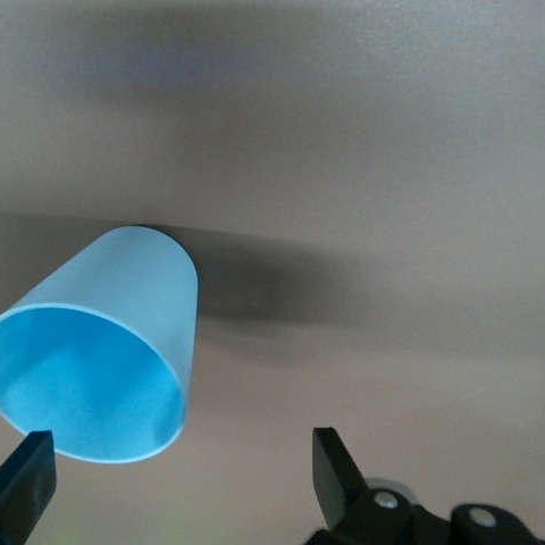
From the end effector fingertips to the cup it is 7 cm.
